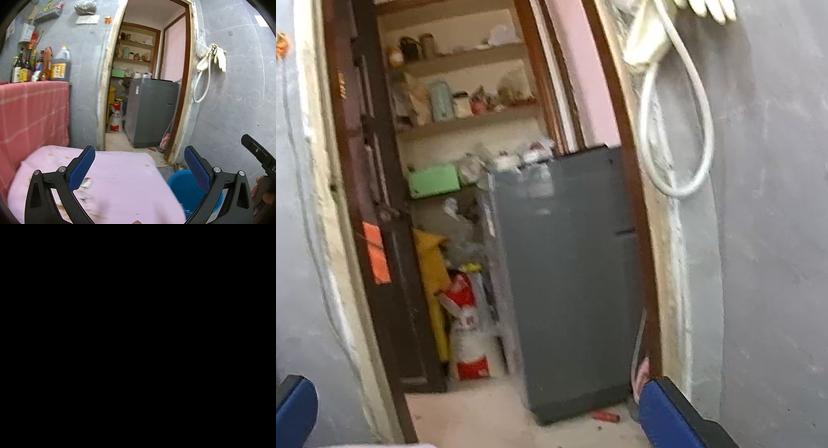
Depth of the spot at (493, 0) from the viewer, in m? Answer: Its depth is about 2.00 m.
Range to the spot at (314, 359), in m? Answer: Roughly 0.69 m.
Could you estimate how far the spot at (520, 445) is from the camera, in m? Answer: I'd estimate 1.09 m.
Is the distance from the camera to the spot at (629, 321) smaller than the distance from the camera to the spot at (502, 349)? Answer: Yes.
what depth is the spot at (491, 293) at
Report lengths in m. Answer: Maybe 1.70 m.
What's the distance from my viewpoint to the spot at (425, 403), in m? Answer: The depth is 1.41 m.
